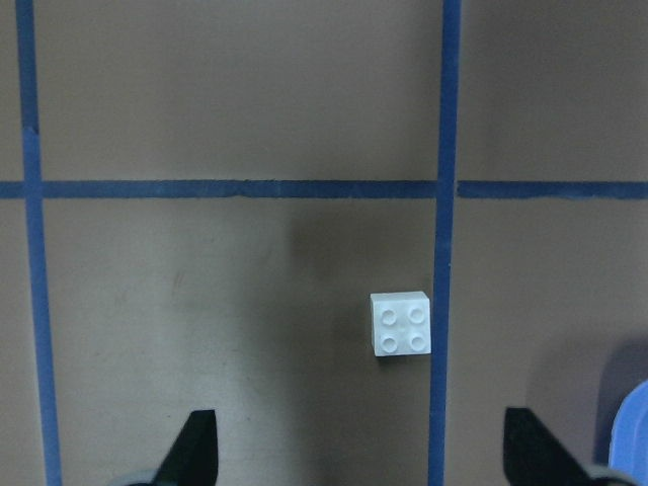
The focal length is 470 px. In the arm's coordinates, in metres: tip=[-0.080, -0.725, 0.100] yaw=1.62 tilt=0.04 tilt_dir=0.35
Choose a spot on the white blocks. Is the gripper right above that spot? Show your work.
White blocks: at (400, 324)
Where the gripper would land: (346, 322)
Offset right in the image ≈ 0.027 m
Offset up in the image ≈ 0.004 m
Image right, in the arm's axes = (cos(yaw), sin(yaw)) = (cos(1.62), sin(1.62)) = (-0.049, 0.999)
Image up, in the arm's axes = (-sin(yaw), cos(yaw)) = (-0.999, -0.049)
Move = offset right * image right + offset up * image up = 0.027 * (-0.049, 0.999) + 0.004 * (-0.999, -0.049) = (-0.005, 0.027) m
New position = tip + move = (-0.080, -0.725) + (-0.005, 0.027) = (-0.085, -0.698) m
Distance to move = sqrt((-0.005)^2 + 0.027^2) = 0.027 m
Lined up (within 0.02 m)? 0.027 >= 0.02, so no
